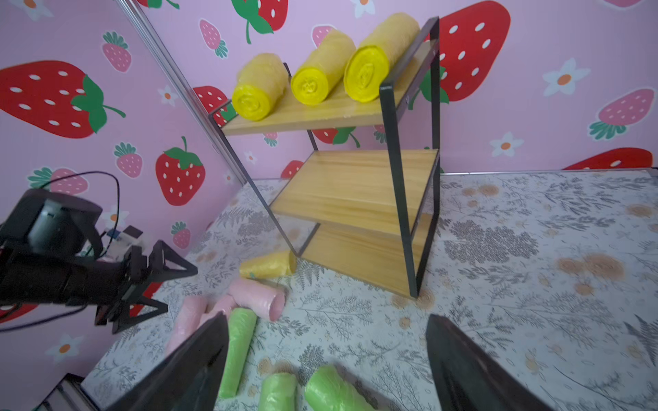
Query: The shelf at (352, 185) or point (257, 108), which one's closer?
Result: Point (257, 108)
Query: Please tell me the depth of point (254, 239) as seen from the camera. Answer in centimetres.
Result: 70.3 centimetres
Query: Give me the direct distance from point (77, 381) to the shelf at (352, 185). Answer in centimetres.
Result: 81.3 centimetres
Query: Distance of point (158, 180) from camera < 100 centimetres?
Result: Yep
